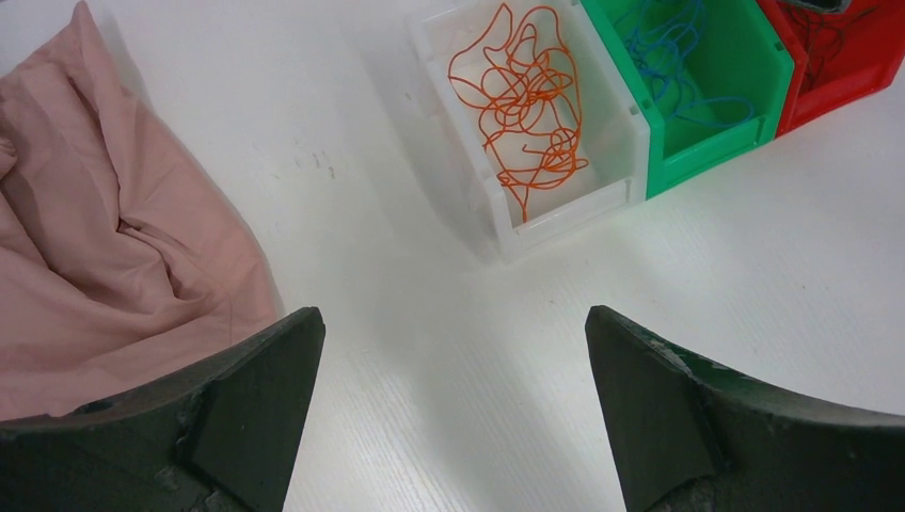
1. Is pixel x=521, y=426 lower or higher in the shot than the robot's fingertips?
lower
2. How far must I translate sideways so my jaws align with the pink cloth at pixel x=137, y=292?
left 0.213 m
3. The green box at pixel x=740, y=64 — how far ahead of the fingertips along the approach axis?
0.256 m
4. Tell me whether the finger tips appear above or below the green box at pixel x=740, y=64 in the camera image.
below
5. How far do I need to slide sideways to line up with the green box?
right 0.219 m
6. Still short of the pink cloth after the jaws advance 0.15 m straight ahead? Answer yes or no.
no
